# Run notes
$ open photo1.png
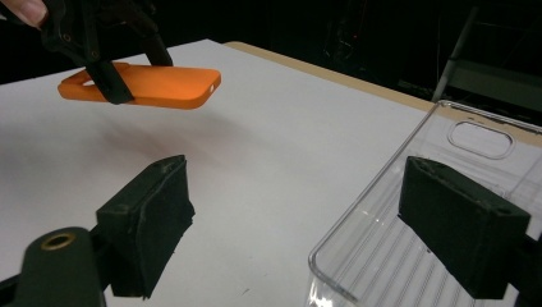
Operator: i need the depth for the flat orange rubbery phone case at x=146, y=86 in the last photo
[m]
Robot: 0.266 meters.
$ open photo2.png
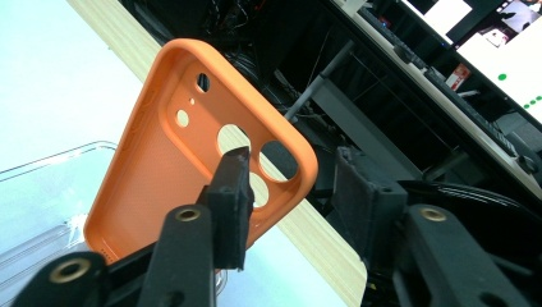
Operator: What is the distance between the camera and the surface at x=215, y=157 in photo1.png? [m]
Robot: 0.321 meters.
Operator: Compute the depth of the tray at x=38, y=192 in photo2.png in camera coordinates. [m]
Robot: 0.181 meters.
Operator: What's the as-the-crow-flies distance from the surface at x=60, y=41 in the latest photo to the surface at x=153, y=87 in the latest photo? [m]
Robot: 0.264 meters.
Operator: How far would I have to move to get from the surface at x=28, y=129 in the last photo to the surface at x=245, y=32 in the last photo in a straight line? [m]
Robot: 1.840 meters.
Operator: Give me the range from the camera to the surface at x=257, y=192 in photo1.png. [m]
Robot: 0.279 meters.
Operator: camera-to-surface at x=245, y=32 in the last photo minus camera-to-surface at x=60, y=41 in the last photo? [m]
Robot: 1.591 meters.
